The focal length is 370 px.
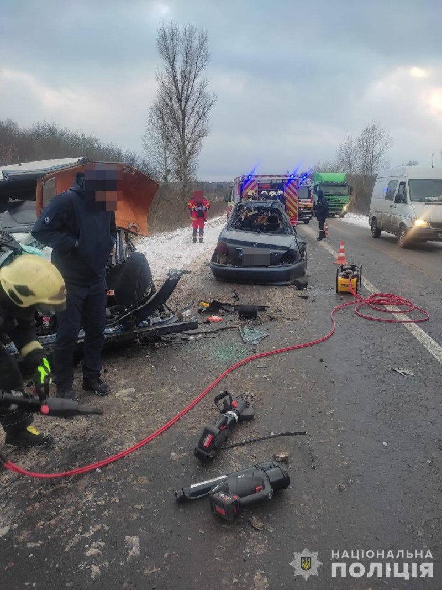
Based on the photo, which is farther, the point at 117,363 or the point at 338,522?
the point at 117,363

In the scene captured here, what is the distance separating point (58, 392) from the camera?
3.26 metres

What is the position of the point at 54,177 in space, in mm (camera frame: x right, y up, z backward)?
(-2059, 1455, -4621)

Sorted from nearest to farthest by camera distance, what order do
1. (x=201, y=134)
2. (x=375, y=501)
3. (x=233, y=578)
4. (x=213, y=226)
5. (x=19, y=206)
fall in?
1. (x=233, y=578)
2. (x=375, y=501)
3. (x=19, y=206)
4. (x=213, y=226)
5. (x=201, y=134)

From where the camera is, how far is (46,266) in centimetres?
222

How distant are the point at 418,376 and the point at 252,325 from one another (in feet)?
7.05

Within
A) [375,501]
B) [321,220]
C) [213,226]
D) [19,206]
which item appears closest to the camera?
[375,501]

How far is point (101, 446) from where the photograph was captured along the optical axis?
2.68m

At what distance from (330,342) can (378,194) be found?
37.8ft

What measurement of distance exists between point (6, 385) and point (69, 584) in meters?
1.29

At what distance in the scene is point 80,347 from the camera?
3.70m

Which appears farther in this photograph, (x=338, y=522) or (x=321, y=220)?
(x=321, y=220)

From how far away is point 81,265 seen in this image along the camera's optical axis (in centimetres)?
316

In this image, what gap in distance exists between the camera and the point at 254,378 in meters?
3.69

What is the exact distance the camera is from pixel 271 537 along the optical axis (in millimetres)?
1962

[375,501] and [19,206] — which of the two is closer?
[375,501]

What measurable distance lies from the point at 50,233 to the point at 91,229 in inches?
12.9

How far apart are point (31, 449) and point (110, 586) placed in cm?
129

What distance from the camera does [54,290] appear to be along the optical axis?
2213mm

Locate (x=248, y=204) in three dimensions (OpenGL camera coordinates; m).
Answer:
(0.59, 1.96, -8.09)

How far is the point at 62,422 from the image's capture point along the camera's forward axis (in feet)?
9.91

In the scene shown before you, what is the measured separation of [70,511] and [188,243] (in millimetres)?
11261

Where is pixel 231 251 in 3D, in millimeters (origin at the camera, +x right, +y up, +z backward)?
(202, 817, -6996)
